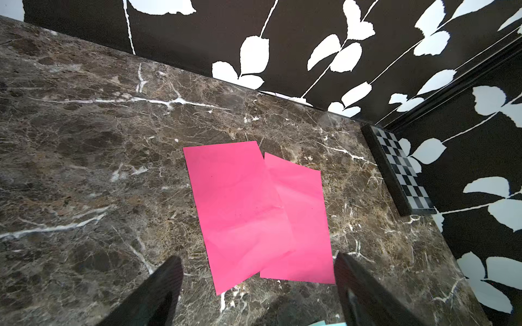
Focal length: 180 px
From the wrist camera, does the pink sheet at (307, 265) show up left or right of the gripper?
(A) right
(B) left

(A) right

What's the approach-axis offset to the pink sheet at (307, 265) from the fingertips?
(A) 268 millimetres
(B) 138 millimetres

(B) 138 millimetres

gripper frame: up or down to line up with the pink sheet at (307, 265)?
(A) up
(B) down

(B) down

